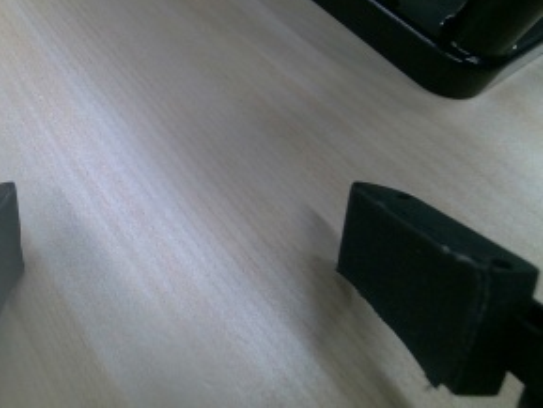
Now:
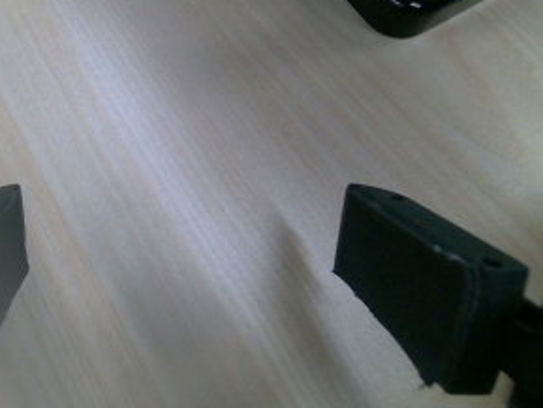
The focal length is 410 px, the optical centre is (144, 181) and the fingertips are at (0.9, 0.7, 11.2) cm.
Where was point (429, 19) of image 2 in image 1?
[490, 78]
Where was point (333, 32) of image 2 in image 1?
[384, 95]
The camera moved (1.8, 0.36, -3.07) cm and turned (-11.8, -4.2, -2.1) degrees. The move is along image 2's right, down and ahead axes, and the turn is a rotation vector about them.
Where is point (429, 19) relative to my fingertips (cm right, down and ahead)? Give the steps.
Same point in image 1: (490, 78)
Lens distortion: small
Corrected for the turn = (490, 78) rotated by (11.8, 4.2, 2.1) degrees = (582, -14)
Disparity in x = 582 - 429 = 153 px
Pixels from centre = 582 - 144 = 438 px
Depth = (focal length * move right - pixels from centre * move ahead) / disparity = (410 * 1.8 - 438 * (-3.07)) / 153 = (738 - (-1344.66)) / 153 = 2082.66 / 153 = 13.6 cm
Right of the camera = (x - centre x) * depth / focal length = (429 - 144) * 13.6 / 410 = 9.5 cm
Down from the camera = (y - centre y) * depth / focal length = (19 - 181) * 13.6 / 410 = -5.4 cm
From the fingertips = (right, down, depth) - fingertips = (9.5, -5.4, 13.6) - (0.9, 0.7, 11.2) = (8.6, -6.1, 2.4) cm
Between the fingers? no
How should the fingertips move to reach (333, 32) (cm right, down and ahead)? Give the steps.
Same point in image 1: (384, 95)
Lens distortion: small
Corrected for the turn = (384, 95) rotated by (11.8, 4.2, 2.1) degrees = (450, 5)
Disparity in x = 450 - 333 = 117 px
Pixels from centre = 450 - 144 = 306 px
Depth = (focal length * move right - pixels from centre * move ahead) / disparity = (410 * 1.8 - 306 * (-3.07)) / 117 = (738 - (-939.42)) / 117 = 1677.42 / 117 = 14.3 cm
Right of the camera = (x - centre x) * depth / focal length = (333 - 144) * 14.3 / 410 = 6.6 cm
Down from the camera = (y - centre y) * depth / focal length = (32 - 181) * 14.3 / 410 = -5.2 cm
From the fingertips = (right, down, depth) - fingertips = (6.6, -5.2, 14.3) - (0.9, 0.7, 11.2) = (5.7, -5.9, 3.1) cm
Between the fingers? no
